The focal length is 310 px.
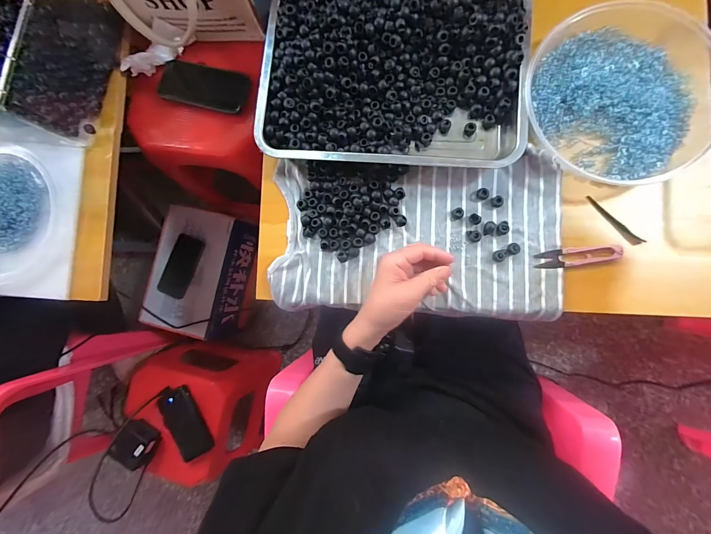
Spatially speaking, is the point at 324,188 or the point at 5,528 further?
the point at 5,528

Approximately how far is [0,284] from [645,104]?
0.978 m

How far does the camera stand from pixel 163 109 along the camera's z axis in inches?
23.38

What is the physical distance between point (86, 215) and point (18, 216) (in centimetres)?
9.2

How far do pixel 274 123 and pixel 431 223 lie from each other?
0.828 ft

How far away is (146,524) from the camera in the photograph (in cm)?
97.4

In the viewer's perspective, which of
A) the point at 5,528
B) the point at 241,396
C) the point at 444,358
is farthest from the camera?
the point at 5,528

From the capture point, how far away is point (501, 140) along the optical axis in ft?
1.366

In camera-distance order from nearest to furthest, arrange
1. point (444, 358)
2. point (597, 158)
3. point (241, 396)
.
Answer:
point (597, 158)
point (444, 358)
point (241, 396)

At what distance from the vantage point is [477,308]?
0.414 m

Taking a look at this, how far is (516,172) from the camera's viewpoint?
0.417 m

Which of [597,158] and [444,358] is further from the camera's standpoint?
[444,358]

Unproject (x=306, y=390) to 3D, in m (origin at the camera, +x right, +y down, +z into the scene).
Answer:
(-0.062, 0.155, 0.395)

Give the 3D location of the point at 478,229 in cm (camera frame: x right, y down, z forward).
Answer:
(16.5, -5.0, 41.9)

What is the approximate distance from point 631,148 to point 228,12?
0.629 m

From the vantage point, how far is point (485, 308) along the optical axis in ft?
1.355

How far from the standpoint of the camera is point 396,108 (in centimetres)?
42.2

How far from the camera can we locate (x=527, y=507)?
400 mm

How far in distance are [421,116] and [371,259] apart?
206 mm

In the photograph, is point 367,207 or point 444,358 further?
point 444,358

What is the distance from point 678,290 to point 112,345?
1.114 meters

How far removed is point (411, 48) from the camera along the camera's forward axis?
0.413 meters

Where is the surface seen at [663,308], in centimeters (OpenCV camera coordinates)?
(39.2, 5.3, 39.8)
